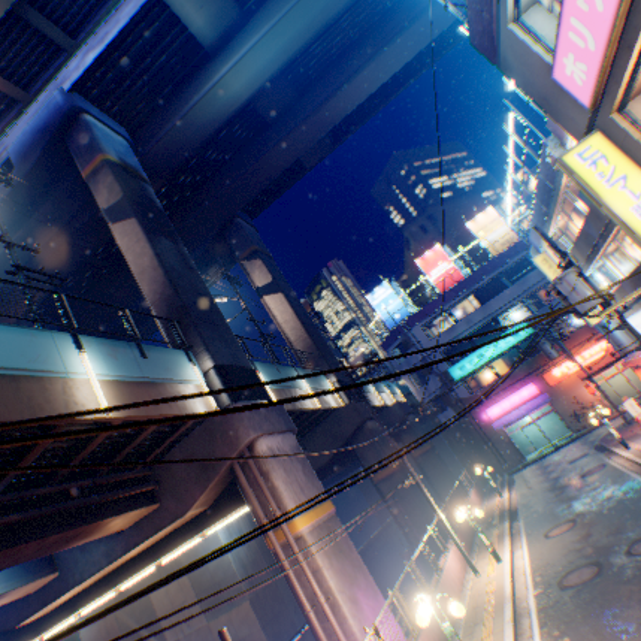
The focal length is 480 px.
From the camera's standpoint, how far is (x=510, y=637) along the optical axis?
41.9 ft

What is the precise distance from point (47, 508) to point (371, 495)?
6641 centimetres

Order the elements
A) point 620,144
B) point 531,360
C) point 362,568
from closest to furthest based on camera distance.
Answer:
1. point 620,144
2. point 362,568
3. point 531,360

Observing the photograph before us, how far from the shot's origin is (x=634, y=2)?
745 centimetres

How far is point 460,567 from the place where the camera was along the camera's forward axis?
20.2 meters

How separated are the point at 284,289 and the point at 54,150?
1620cm

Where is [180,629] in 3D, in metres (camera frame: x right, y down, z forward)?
(-8.04, 17.47, 25.99)

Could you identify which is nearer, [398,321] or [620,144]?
[620,144]

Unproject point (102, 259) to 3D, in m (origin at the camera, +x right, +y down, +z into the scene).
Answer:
(-15.00, -4.17, 31.19)

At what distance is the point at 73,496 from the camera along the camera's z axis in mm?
13083

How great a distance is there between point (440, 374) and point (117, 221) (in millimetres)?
33448

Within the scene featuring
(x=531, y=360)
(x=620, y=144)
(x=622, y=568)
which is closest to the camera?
(x=620, y=144)

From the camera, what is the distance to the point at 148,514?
15960 millimetres

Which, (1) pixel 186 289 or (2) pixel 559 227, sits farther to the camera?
(2) pixel 559 227

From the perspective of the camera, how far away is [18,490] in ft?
38.5

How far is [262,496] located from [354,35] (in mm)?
25817

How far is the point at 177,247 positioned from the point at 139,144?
8037 millimetres

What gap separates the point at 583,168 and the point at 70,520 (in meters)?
15.3

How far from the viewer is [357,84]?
2919 cm

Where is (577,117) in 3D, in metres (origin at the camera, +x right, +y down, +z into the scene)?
(5.40, -4.34, 11.00)

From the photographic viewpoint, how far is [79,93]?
70.2 feet

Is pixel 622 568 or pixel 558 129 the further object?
pixel 558 129

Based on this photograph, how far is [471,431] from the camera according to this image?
43.8m
